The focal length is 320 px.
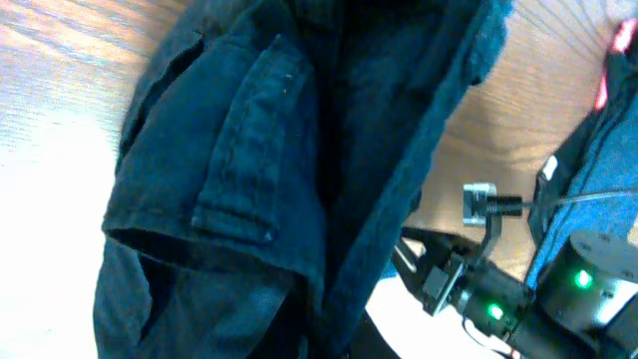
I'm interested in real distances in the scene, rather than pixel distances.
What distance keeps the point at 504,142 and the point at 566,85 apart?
0.154 meters

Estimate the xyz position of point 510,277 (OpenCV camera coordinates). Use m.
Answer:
(0.174, 0.090, 0.294)

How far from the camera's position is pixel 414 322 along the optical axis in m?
0.465

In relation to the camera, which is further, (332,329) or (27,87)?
(27,87)

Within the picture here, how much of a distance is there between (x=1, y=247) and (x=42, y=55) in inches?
5.55

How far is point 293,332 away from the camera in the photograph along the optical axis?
63 mm

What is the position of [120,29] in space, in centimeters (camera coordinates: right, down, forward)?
(-14.6, -10.9, 23.3)

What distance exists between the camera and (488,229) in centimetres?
29.7

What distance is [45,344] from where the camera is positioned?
0.260 metres

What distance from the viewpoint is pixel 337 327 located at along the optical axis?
2.66 inches

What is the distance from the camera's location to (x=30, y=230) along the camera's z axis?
237mm

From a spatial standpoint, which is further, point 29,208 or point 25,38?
point 29,208

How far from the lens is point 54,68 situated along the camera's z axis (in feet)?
0.728

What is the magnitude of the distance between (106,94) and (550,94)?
56.7 cm

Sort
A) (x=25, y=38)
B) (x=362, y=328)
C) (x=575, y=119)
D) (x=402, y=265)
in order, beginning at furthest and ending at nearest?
(x=575, y=119) → (x=402, y=265) → (x=25, y=38) → (x=362, y=328)

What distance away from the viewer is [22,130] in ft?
0.728

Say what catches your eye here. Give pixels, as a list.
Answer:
- garment (260, 150)

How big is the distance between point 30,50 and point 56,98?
0.105 ft
